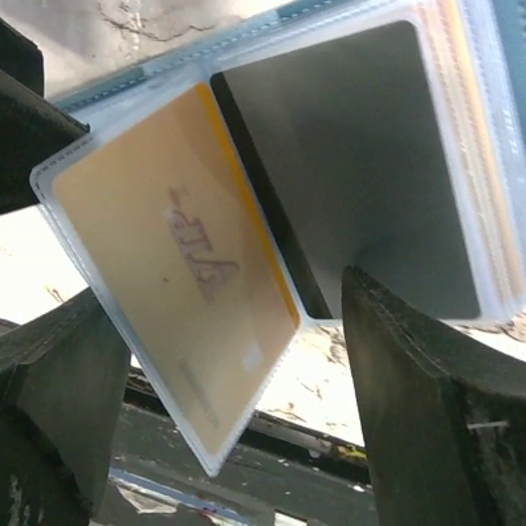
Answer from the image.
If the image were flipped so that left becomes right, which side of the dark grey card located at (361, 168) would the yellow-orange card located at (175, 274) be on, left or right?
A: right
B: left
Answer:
A
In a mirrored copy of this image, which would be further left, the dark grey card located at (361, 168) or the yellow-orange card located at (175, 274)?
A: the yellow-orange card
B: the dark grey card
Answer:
B
